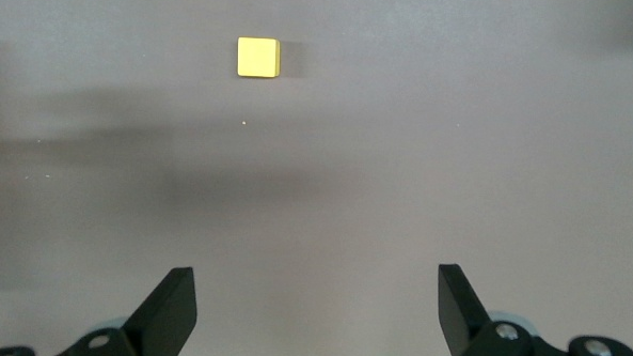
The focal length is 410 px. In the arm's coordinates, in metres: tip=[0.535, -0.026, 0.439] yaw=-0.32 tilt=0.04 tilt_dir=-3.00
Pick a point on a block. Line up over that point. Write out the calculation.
Block: at (257, 57)
Spot straight below the gripper: (345, 122)
Gap right in the picture ~ -0.113 m
Gap up in the picture ~ 0.093 m
Picture right, in the arm's axes = (cos(yaw), sin(yaw)) = (cos(-0.32), sin(-0.32)) = (0.949, -0.315)
Picture up, in the arm's axes = (-sin(yaw), cos(yaw)) = (0.315, 0.949)
Move = gap right * picture right + gap up * picture up = -0.113 * (0.949, -0.315) + 0.093 * (0.315, 0.949) = (-0.078, 0.124) m
New position = tip + move = (0.535, -0.026) + (-0.078, 0.124) = (0.457, 0.098) m
Distance to move = sqrt((-0.078)**2 + 0.124**2) = 0.146 m
Already lined up (within 0.02 m)? 0.146 >= 0.02, so no
